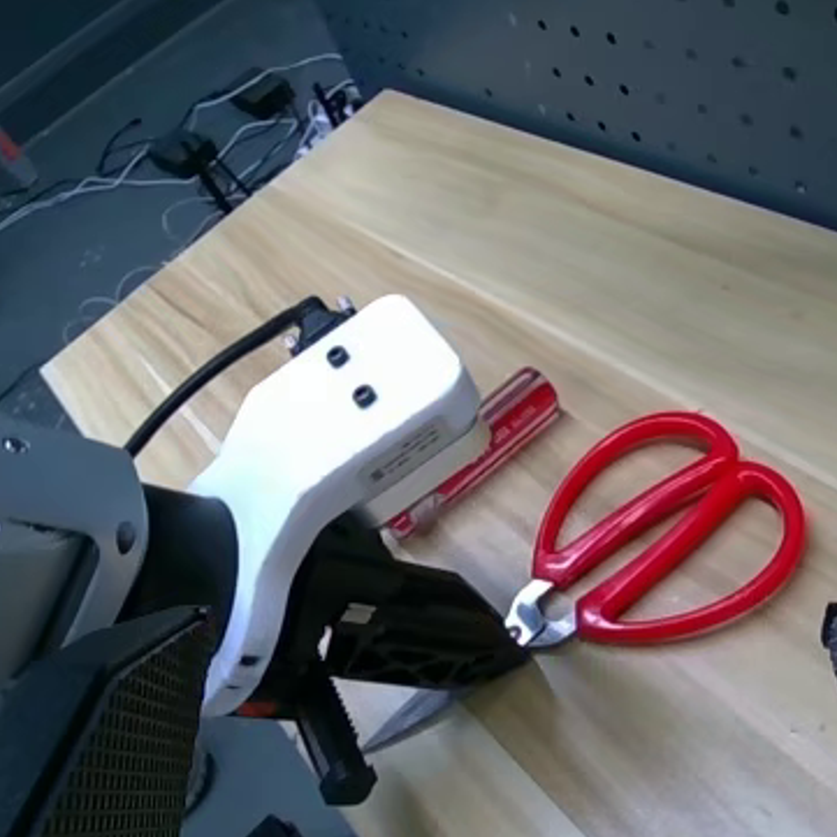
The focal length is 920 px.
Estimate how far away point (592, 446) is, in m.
0.345
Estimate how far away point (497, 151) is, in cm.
49.3
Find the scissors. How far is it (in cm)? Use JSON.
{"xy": [719, 481], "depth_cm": 30.4}
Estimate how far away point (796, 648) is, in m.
0.268
